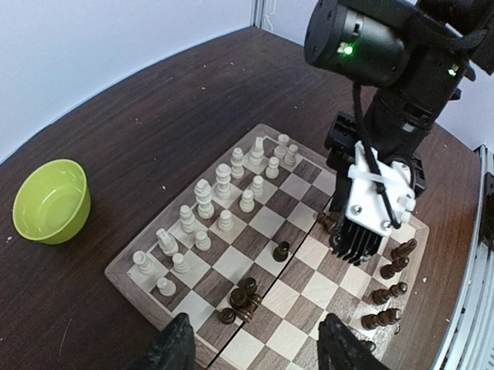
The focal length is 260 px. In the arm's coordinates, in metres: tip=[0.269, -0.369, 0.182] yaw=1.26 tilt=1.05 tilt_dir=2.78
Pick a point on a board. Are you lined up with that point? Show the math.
Board: at (314, 284)
Spot straight below the gripper: (241, 342)
Gap right in the image ≈ 0.072 m
Gap up in the image ≈ 0.059 m
Image right, in the arm's axes = (cos(yaw), sin(yaw)) = (cos(1.26), sin(1.26)) = (0.306, 0.952)
Image up, in the arm's axes = (-sin(yaw), cos(yaw)) = (-0.952, 0.306)
Move = gap right × image right + gap up × image up = 0.072 × (0.306, 0.952) + 0.059 × (-0.952, 0.306) = (-0.034, 0.087) m
New position = tip + move = (0.269, -0.369) + (-0.034, 0.087) = (0.235, -0.282) m
Length of the move = √((-0.034)² + 0.087²) = 0.093 m
Lined up (within 0.02 m)? 0.093 ≥ 0.02, so no
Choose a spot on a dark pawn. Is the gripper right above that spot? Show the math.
Dark pawn: at (280, 253)
Spot straight below the gripper: (241, 342)
Gap right in the image ≈ 0.036 m
Gap up in the image ≈ 0.087 m
Image right, in the arm's axes = (cos(yaw), sin(yaw)) = (cos(1.26), sin(1.26)) = (0.306, 0.952)
Image up, in the arm's axes = (-sin(yaw), cos(yaw)) = (-0.952, 0.306)
Move = gap right × image right + gap up × image up = 0.036 × (0.306, 0.952) + 0.087 × (-0.952, 0.306) = (-0.072, 0.061) m
New position = tip + move = (0.269, -0.369) + (-0.072, 0.061) = (0.197, -0.308) m
Length of the move = √((-0.072)² + 0.061²) = 0.094 m
Lined up (within 0.02 m)? 0.094 ≥ 0.02, so no
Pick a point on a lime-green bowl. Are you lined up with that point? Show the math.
Lime-green bowl: at (52, 203)
Spot straight below the gripper: (241, 342)
Gap right in the image ≈ -0.262 m
Gap up in the image ≈ 0.136 m
Image right, in the arm's axes = (cos(yaw), sin(yaw)) = (cos(1.26), sin(1.26)) = (0.306, 0.952)
Image up, in the arm's axes = (-sin(yaw), cos(yaw)) = (-0.952, 0.306)
Move = gap right × image right + gap up × image up = -0.262 × (0.306, 0.952) + 0.136 × (-0.952, 0.306) = (-0.210, -0.208) m
New position = tip + move = (0.269, -0.369) + (-0.210, -0.208) = (0.059, -0.577) m
Length of the move = √((-0.210)² + (-0.208)²) = 0.296 m
Lined up (within 0.02 m)? 0.296 ≥ 0.02, so no
